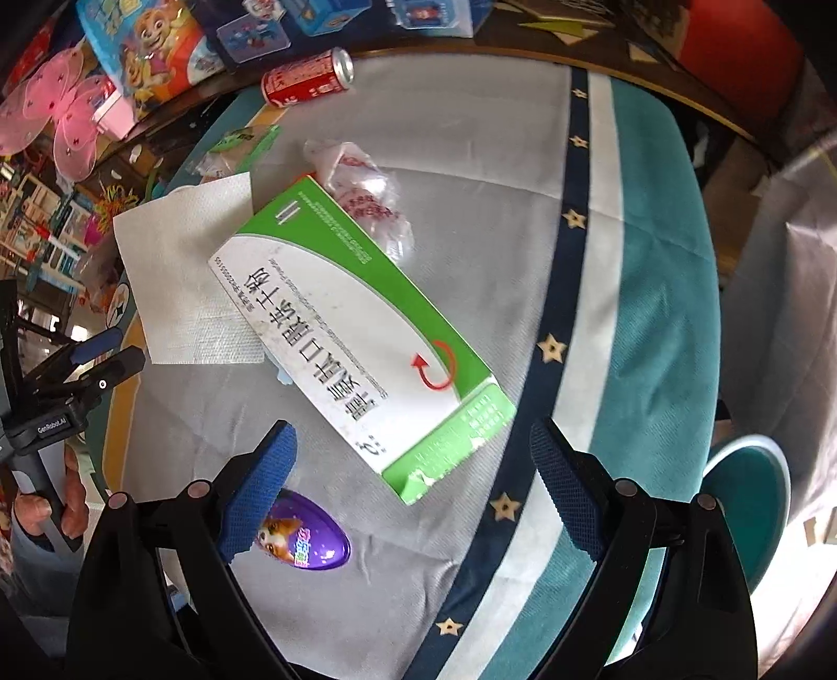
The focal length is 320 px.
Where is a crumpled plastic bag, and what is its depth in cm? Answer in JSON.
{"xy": [366, 199], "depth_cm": 17.8}
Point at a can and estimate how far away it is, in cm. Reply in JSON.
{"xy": [309, 79], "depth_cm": 24.3}
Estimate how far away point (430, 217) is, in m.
0.203
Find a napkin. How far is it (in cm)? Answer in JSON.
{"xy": [183, 272], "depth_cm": 19.1}
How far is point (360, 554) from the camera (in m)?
0.154
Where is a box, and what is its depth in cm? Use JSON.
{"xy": [361, 340], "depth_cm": 13.9}
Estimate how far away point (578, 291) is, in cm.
17.1
